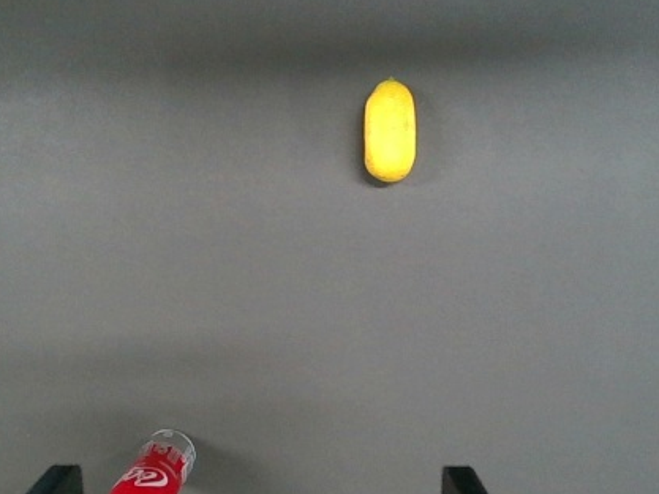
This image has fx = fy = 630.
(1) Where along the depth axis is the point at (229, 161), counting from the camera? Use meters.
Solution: Approximately 0.564m.
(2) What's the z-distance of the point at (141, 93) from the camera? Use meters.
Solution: Approximately 0.555m.
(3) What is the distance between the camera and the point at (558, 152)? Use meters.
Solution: Approximately 0.569m.
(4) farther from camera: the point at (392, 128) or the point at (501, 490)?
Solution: The point at (501, 490).
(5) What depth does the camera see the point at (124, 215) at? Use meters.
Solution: Approximately 0.567m.
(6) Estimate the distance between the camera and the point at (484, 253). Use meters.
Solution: Approximately 0.579m.
